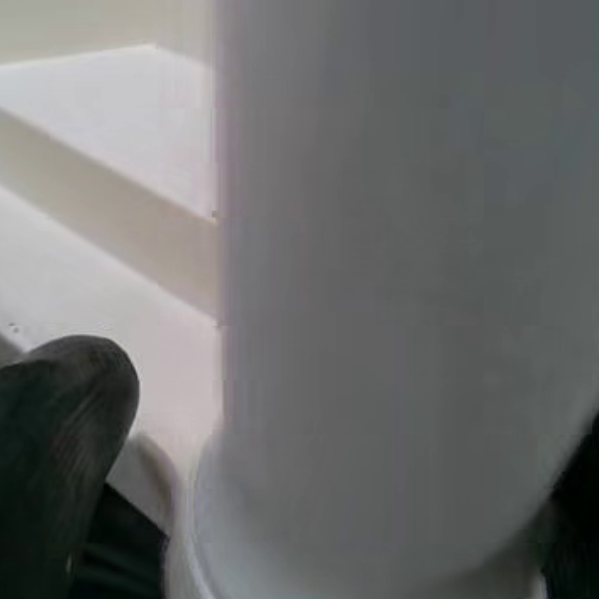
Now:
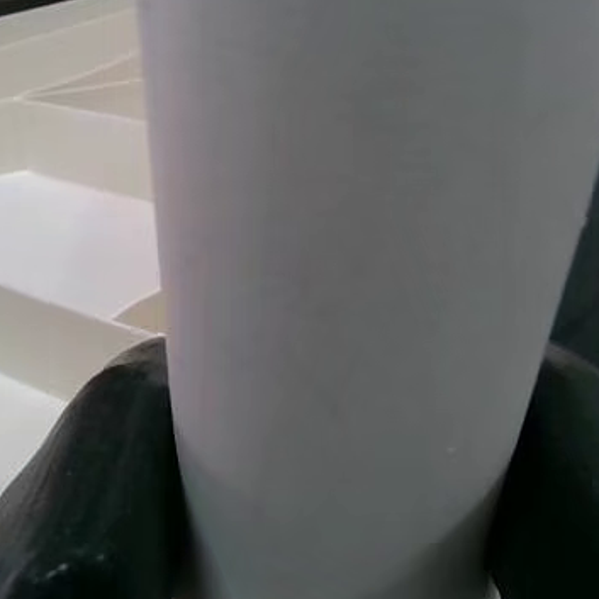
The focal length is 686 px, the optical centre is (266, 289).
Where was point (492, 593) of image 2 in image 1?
on the gripper
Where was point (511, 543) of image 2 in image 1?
on the gripper
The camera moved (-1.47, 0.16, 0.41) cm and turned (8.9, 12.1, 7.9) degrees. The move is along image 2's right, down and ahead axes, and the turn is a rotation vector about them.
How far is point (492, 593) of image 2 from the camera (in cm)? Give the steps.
In image 1: it moves with the camera, so can't triangulate
Estimated depth ≈ 7.6 cm
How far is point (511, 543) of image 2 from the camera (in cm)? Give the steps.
In image 1: it moves with the camera, so can't triangulate
Estimated depth ≈ 6.7 cm
